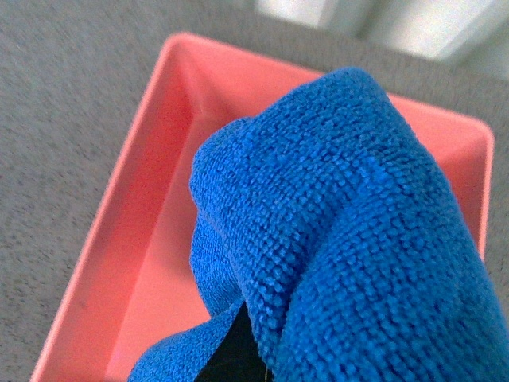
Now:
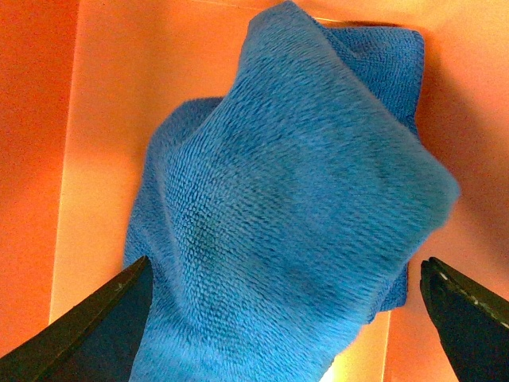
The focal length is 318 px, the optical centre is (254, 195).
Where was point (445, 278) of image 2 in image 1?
on the gripper
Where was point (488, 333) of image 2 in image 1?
on the gripper
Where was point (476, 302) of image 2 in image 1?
on the gripper
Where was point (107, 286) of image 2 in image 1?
on the gripper
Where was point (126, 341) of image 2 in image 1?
on the gripper
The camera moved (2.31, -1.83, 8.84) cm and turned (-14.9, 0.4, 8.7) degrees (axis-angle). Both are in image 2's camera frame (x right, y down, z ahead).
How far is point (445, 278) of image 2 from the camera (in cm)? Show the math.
Match in image 1: it moves with the camera, so can't triangulate
Estimated depth ≈ 8.8 cm
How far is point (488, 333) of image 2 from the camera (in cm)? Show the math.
Match in image 1: it moves with the camera, so can't triangulate
Estimated depth ≈ 7.4 cm
